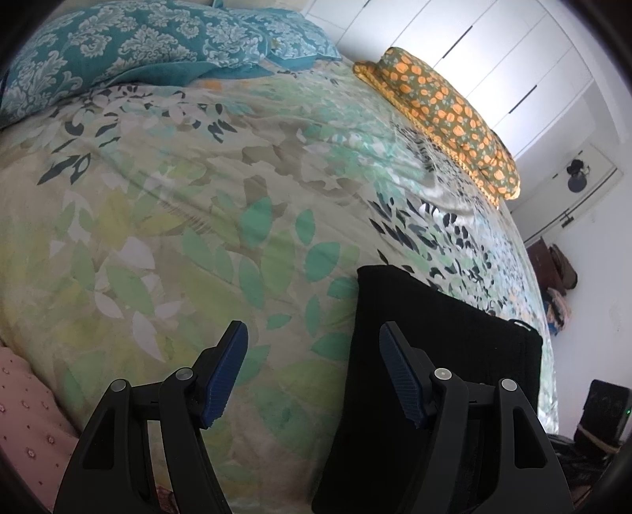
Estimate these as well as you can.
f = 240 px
- Length of the straight line joining point [336, 290] and point [300, 212]? Use millimetres. Return JSON.
- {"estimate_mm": 98}
- Which of the leaf-print duvet at [177, 221] and point [336, 290] is at the front, depth-wise? Return JSON.
- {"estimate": "leaf-print duvet at [177, 221]"}
- distance from camera to point [442, 172]? Use millimetres. Return JSON.
- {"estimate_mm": 698}
